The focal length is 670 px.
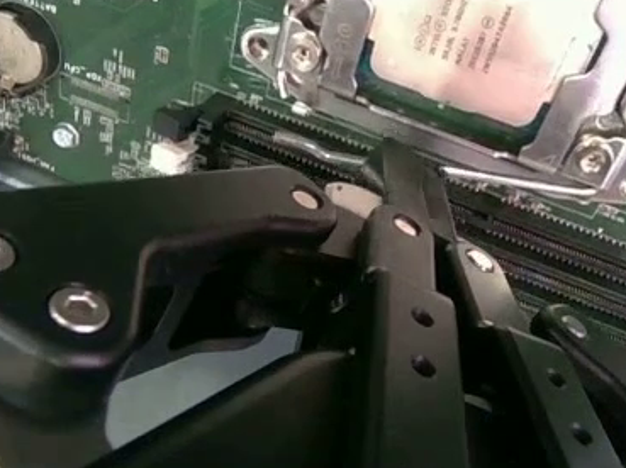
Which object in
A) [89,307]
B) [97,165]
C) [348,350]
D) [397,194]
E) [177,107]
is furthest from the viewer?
[97,165]

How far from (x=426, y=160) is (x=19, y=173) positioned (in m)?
0.13

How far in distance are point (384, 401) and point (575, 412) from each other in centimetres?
3.1

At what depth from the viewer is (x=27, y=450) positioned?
0.07 meters

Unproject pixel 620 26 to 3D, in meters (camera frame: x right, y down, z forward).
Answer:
(0.061, -0.042, 0.129)

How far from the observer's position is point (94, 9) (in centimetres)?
17.4

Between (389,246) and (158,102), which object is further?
(158,102)

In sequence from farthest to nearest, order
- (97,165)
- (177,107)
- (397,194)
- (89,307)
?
(97,165), (177,107), (397,194), (89,307)

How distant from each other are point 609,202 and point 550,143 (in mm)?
24

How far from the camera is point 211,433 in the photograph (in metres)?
0.07

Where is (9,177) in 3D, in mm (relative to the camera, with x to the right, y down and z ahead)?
(-92, -17, 208)

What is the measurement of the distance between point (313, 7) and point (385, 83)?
2.4 centimetres

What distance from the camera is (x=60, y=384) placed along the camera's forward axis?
0.07 meters

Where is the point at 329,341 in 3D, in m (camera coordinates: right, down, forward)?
(0.003, 0.017, 0.106)

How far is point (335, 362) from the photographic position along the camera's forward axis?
9.1 cm

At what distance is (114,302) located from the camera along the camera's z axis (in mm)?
77

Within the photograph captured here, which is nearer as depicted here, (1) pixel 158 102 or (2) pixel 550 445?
(2) pixel 550 445

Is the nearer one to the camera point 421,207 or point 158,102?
point 421,207

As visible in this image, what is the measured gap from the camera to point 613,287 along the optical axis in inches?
6.54

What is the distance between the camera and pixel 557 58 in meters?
0.14

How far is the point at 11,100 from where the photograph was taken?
0.20 metres

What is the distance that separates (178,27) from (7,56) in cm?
5.1

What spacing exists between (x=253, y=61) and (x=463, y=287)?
8.2 centimetres
